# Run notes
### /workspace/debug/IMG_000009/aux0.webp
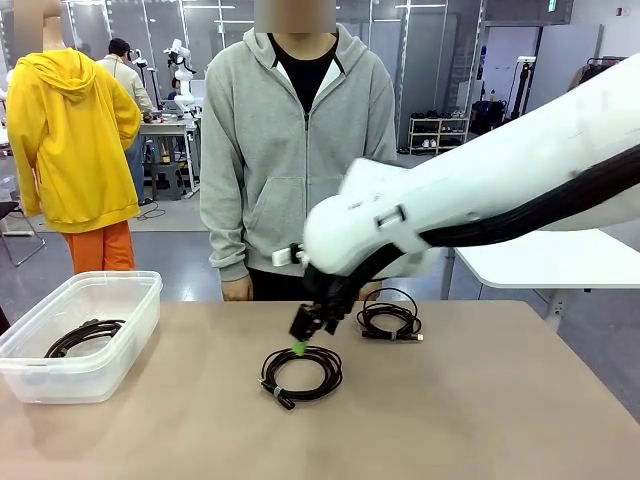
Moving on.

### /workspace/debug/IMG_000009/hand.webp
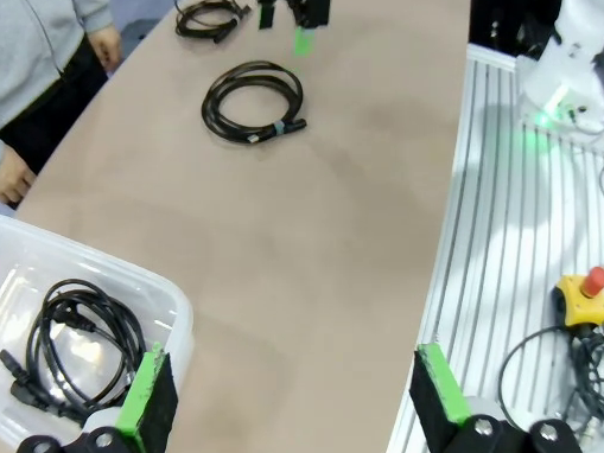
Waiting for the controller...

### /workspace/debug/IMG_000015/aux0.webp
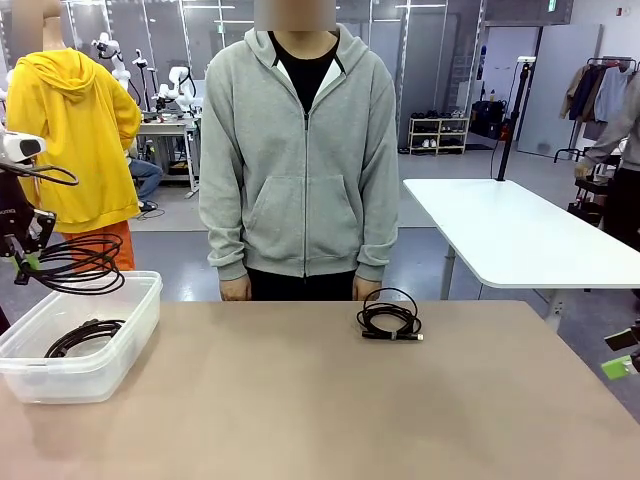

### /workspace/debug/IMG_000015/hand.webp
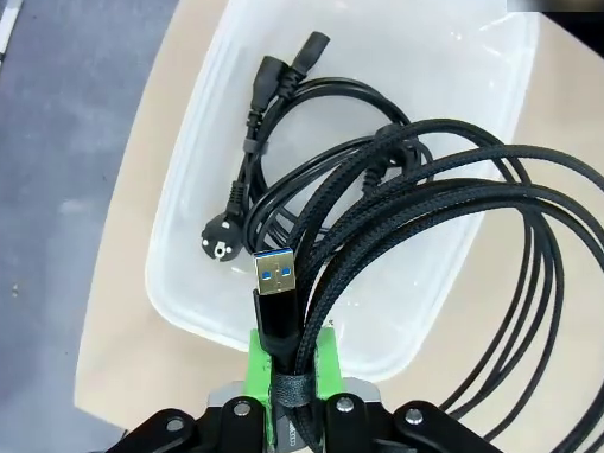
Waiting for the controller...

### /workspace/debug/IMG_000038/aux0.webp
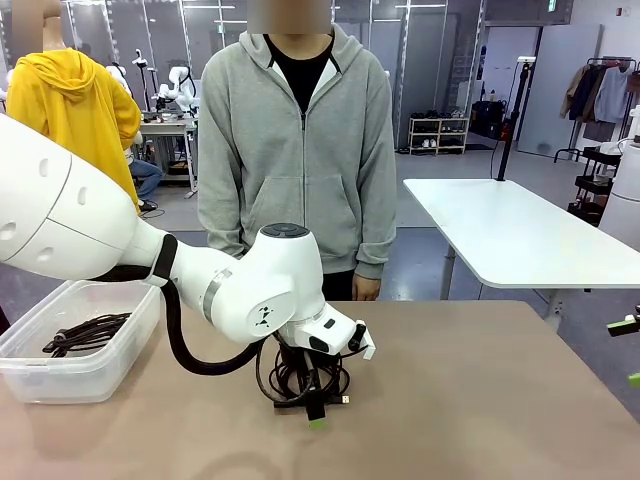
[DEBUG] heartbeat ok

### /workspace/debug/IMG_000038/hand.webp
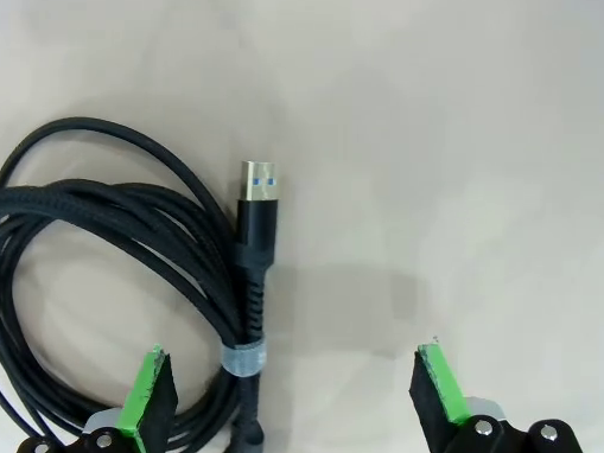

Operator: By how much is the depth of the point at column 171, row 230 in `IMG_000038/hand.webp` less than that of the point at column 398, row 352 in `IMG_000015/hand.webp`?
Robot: 17.9 cm
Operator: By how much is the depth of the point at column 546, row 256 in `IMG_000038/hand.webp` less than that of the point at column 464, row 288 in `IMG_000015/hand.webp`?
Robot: 27.3 cm
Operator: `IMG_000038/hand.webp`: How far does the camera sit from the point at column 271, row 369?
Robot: approximately 16.3 cm
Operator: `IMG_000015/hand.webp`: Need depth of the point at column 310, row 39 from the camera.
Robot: approximately 33.3 cm
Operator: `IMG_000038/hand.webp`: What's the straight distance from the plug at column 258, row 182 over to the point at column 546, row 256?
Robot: approximately 11.4 cm
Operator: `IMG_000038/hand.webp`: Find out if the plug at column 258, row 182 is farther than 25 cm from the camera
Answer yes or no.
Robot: no
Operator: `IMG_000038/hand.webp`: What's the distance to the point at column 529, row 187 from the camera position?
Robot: approximately 14.5 cm
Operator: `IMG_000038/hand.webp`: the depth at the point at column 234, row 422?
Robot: approximately 16.3 cm
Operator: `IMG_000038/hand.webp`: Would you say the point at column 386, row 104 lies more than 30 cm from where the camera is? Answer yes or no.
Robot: no
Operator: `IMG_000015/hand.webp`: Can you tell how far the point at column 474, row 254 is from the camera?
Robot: approximately 41.8 cm
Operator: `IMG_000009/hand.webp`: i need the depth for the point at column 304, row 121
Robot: approximately 60.8 cm
